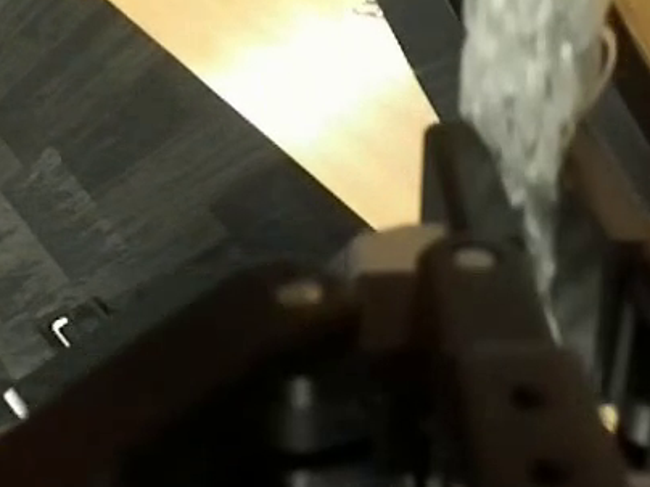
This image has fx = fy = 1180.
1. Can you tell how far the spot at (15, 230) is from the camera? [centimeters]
~246.8 cm
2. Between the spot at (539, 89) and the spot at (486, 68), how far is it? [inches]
~0.3 in
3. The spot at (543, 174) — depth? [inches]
~6.3 in
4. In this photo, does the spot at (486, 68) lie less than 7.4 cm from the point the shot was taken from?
no
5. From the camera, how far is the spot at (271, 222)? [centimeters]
~197.3 cm
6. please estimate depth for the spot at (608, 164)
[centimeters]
~15.9 cm
